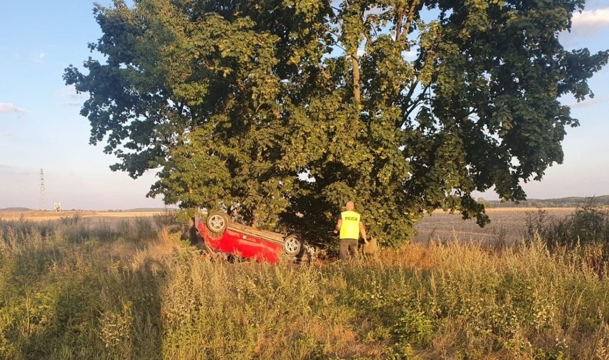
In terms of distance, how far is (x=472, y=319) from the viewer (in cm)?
606

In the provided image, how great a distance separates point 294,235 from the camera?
13.0 metres

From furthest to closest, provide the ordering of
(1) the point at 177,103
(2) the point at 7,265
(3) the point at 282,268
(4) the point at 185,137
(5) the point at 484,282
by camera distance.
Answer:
(1) the point at 177,103
(4) the point at 185,137
(2) the point at 7,265
(3) the point at 282,268
(5) the point at 484,282

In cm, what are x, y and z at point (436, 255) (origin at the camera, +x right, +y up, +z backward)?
(322, -183, -1098)

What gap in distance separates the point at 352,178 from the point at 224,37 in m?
5.02

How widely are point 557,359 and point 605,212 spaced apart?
11.0 metres

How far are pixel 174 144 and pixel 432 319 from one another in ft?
37.6

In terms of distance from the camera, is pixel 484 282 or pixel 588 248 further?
pixel 588 248

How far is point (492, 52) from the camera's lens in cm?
1140

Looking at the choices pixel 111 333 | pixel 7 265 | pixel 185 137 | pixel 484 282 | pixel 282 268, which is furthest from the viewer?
pixel 185 137

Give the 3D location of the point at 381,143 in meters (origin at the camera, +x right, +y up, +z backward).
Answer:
(1.94, 0.92, -11.36)

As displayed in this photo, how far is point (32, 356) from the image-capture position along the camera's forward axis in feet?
20.1

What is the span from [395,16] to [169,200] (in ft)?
28.5

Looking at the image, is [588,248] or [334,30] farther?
[334,30]

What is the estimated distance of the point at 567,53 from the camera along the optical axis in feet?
37.5

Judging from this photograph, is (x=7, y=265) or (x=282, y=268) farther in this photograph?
(x=7, y=265)

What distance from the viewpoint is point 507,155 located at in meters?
11.6

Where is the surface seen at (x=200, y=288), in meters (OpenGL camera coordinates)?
(-1.71, -1.77, -7.38)

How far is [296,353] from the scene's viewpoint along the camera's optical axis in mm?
5508

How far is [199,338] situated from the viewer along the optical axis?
593 centimetres

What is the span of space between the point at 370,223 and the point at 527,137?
14.3 feet

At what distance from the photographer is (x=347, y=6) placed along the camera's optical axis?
12148mm

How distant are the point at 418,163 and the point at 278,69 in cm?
486
